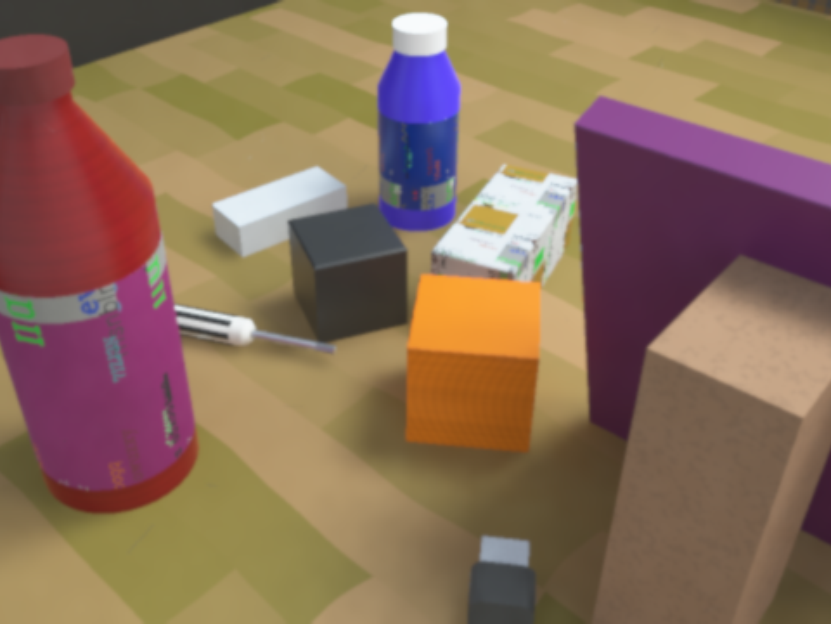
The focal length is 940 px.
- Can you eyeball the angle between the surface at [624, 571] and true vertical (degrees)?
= 0
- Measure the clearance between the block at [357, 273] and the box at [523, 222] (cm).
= 1.3
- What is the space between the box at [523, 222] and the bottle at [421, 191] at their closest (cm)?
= 2.9
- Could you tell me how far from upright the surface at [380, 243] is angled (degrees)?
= 89
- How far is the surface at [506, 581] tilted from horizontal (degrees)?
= 0
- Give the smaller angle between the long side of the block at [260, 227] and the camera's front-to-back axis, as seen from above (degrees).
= 51
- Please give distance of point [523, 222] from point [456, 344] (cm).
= 12.6
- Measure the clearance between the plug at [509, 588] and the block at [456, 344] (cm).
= 6.4
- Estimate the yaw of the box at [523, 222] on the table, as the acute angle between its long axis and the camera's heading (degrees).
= 25
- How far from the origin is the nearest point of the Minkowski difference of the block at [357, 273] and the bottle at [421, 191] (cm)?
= 5.2
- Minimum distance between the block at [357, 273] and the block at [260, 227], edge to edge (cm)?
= 5.1
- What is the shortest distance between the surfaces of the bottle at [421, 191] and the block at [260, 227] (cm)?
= 2.0
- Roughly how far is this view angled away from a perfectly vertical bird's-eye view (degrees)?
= 53
